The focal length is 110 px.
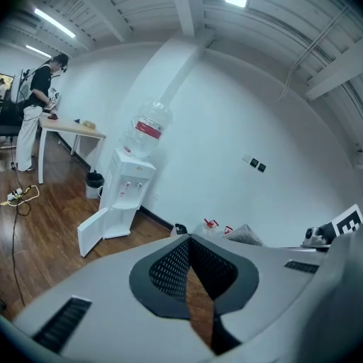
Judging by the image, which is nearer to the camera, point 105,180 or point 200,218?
point 105,180

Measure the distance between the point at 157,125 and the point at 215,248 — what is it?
80.6 cm

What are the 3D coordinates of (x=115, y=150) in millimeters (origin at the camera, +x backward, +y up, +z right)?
(-765, 238, -518)

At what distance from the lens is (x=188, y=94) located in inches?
45.38

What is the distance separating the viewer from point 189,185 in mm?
1333

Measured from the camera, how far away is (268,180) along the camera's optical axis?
111.3cm

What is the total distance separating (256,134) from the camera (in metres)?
1.068

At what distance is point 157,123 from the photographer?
0.701 m

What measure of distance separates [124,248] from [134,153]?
0.910m

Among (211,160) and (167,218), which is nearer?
(211,160)

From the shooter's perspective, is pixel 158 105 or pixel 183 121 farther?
pixel 183 121

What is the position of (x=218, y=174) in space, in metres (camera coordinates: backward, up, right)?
(-1.241, 0.082, 0.449)

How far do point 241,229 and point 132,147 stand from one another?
80.8 cm

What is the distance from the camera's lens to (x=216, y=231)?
3.944 ft

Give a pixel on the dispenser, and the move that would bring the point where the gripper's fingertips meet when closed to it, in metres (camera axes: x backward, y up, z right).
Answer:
(128, 191), offset (-0.716, -0.033, -0.451)

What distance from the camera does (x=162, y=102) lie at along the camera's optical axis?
42.70 inches

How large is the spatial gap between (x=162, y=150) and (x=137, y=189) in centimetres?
67.1

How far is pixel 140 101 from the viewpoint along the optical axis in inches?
41.15
